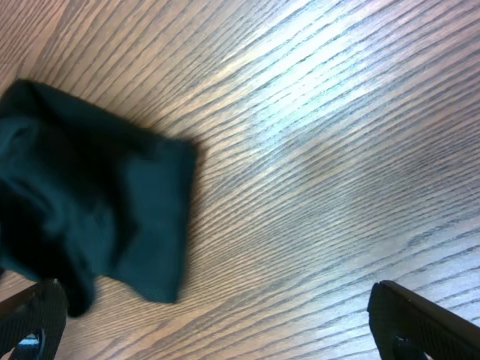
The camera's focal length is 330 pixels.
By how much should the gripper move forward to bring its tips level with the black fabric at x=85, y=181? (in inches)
7.1in.
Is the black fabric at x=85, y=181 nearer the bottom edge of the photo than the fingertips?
Nope.
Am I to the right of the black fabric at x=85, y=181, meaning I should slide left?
Yep.
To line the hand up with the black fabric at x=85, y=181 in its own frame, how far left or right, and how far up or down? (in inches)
4.5in to the left / 1.8in down.
